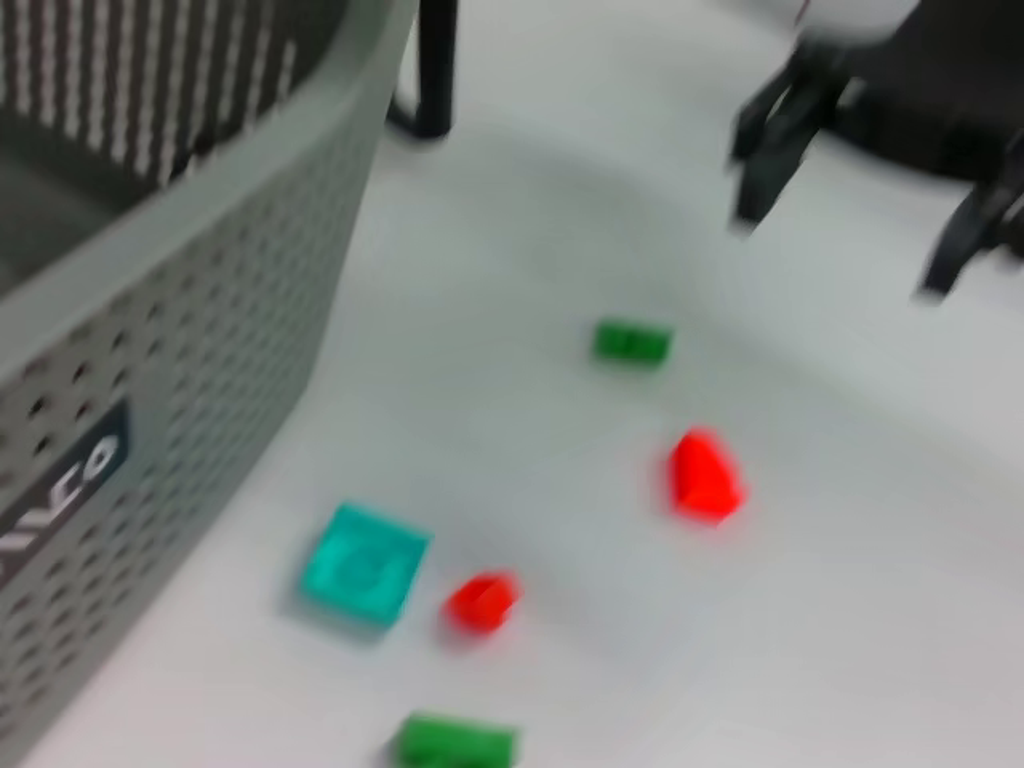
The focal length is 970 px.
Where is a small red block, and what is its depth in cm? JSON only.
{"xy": [482, 604], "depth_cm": 30.2}
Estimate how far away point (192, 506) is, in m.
0.263
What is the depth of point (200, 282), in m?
0.198
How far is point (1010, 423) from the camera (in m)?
0.476
